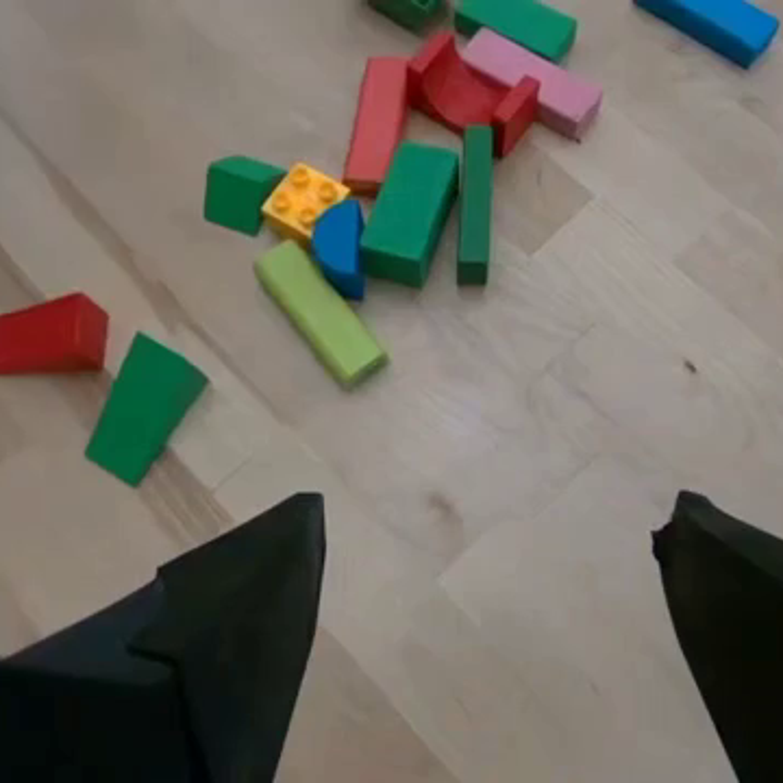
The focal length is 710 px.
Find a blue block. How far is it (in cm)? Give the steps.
Pixel: (338, 227)
Edges: (336, 205), (339, 290)
Span in pixels = √((339 - 336)² + (290 - 205)²) = 85 px
True span ≈ 3.9 cm
Depth = focal length · true span / span in pixels = 710 · 3.9 / 85 = 32.6 cm
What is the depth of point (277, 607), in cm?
7.9
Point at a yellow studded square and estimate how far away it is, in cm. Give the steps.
Pixel: (309, 192)
Edges: (278, 232), (324, 175)
Span in pixels = √((324 - 278)² + (232 - 175)²) = 73 px
True span ≈ 3.6 cm
Depth = focal length · true span / span in pixels = 710 · 3.6 / 73 = 35.0 cm
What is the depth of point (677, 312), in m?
0.336
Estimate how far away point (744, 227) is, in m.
0.347
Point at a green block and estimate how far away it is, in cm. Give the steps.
Pixel: (159, 383)
Edges: (107, 469), (175, 352)
Span in pixels = √((175 - 107)² + (469 - 352)²) = 135 px
True span ≈ 6.3 cm
Depth = focal length · true span / span in pixels = 710 · 6.3 / 135 = 33.1 cm
